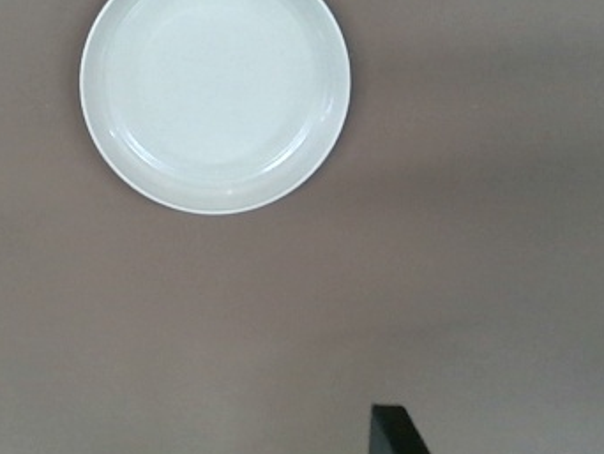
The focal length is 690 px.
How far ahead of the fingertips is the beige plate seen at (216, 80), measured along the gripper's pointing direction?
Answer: Approximately 36.8 centimeters
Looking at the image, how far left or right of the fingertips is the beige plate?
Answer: Right 1.1 centimeters
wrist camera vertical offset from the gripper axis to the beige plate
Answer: Up 8.6 centimeters
